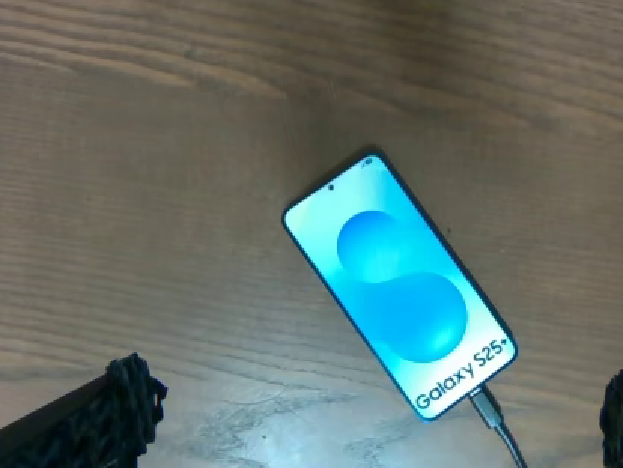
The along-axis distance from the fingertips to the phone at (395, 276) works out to 0.185 m.
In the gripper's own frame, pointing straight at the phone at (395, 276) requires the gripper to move down.
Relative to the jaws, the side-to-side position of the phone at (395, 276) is 0.009 m to the right.
